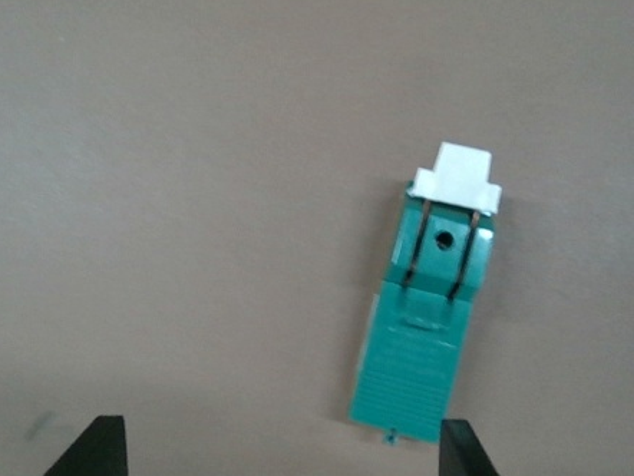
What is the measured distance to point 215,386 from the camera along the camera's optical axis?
29.1 centimetres

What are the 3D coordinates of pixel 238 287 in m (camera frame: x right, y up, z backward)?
(-0.042, -0.027, -0.298)

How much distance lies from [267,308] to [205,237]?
0.169 feet

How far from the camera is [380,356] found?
0.848 ft

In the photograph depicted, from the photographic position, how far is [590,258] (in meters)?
0.288

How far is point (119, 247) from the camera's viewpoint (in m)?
0.305

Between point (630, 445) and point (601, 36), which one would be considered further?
point (601, 36)

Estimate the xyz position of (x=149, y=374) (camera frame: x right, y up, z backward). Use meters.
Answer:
(-0.089, -0.073, -0.294)

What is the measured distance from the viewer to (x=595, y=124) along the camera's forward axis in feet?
0.977

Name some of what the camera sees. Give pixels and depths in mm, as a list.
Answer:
- switch (429, 310): 258 mm

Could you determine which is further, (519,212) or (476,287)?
(519,212)

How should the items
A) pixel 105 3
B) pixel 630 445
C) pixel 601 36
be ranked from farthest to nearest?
pixel 105 3 > pixel 601 36 > pixel 630 445

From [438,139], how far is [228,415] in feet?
0.604

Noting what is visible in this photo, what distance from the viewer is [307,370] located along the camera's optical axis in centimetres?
28.9

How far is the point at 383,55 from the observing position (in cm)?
31.1

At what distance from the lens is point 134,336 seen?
0.975 ft

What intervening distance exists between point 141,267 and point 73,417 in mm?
87

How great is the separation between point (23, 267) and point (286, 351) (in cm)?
15.4
